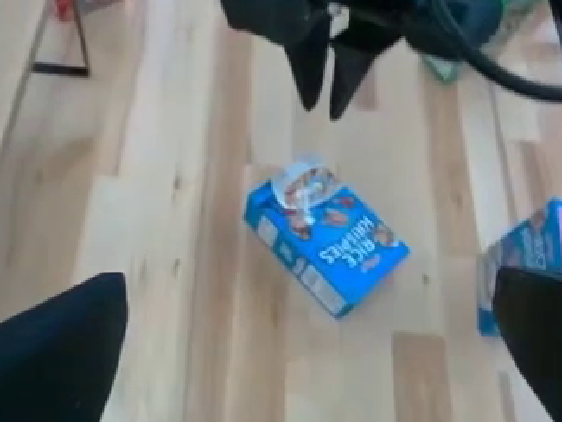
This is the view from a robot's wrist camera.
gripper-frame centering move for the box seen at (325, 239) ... Right: 0.043 m and down: 0.129 m.
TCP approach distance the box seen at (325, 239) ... 0.317 m.
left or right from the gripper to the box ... Right.
